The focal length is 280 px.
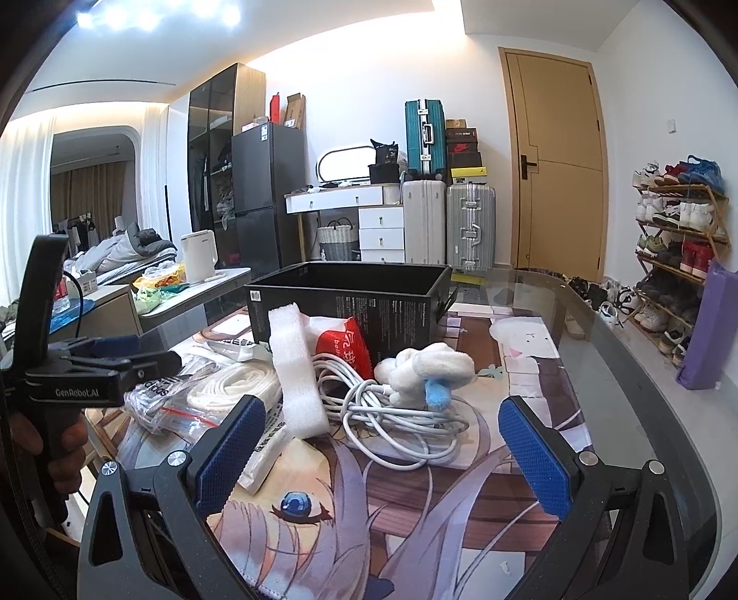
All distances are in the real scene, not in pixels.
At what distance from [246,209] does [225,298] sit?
86.42 inches

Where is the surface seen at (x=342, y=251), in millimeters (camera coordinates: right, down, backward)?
(-326, -554, -2228)

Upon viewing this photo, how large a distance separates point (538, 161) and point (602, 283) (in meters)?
1.231

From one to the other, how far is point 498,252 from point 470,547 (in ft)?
8.133

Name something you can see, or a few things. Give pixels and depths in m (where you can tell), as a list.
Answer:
- dark fridge [268, 199]: 2.122 m
- tan door [561, 166]: 1.794 m
- shoe rack [678, 240]
- white kettle [199, 256]: 1.023 m

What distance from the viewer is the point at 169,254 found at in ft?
5.180

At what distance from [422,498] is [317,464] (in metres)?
0.066

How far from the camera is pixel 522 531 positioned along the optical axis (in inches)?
3.93

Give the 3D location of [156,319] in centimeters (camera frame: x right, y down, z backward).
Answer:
(-75.1, -0.3, -71.8)

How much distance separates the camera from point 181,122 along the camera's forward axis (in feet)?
6.546

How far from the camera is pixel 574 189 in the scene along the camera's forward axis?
1.833 m

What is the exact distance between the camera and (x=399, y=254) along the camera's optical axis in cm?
206.1

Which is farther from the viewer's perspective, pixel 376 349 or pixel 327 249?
pixel 327 249

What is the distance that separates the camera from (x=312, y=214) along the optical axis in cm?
242.2

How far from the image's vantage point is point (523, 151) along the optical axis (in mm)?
1847

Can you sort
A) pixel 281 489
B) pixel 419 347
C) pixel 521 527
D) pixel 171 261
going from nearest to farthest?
pixel 521 527, pixel 281 489, pixel 419 347, pixel 171 261

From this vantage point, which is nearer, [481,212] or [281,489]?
[281,489]

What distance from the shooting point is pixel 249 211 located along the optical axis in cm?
223.6
